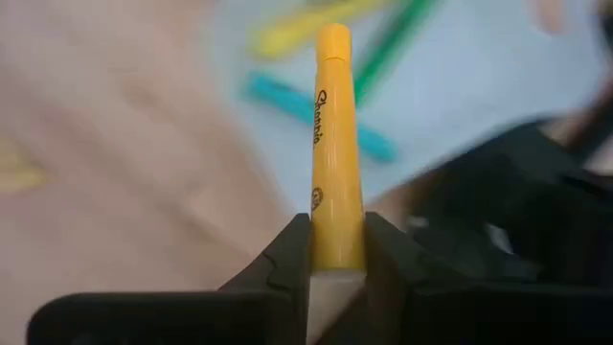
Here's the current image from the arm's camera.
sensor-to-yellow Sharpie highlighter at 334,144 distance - 117 millimeters
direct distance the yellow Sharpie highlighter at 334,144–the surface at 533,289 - 86 millimeters
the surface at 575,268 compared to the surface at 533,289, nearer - the surface at 533,289
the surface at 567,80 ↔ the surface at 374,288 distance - 291 millimeters
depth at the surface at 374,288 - 81 millimeters
